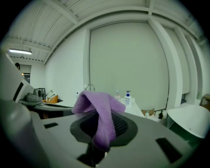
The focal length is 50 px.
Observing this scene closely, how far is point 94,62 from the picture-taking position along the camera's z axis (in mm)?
908

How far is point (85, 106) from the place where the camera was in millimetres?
114

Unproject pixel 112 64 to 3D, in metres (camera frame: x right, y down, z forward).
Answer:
(0.114, -0.346, 0.813)

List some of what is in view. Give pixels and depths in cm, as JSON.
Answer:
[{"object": "purple cloth", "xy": [100, 112], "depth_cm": 7.6}]

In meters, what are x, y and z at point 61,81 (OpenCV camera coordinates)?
(-1.093, -0.091, 0.993)

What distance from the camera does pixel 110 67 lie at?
82.6 cm

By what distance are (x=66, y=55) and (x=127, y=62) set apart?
57.06 inches

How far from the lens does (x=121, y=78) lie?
787 mm

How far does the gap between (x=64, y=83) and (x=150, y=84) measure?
5.509 feet

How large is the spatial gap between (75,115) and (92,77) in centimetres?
91.7

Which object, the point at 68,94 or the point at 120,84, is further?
the point at 68,94

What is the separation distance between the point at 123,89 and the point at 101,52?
31.38 inches

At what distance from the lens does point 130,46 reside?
696mm

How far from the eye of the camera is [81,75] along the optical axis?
77.8 cm

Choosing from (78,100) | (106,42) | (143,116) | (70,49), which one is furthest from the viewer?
(70,49)

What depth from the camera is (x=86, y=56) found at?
86.9 centimetres

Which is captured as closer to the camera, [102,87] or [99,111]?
[99,111]

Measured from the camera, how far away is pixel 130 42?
0.69 meters
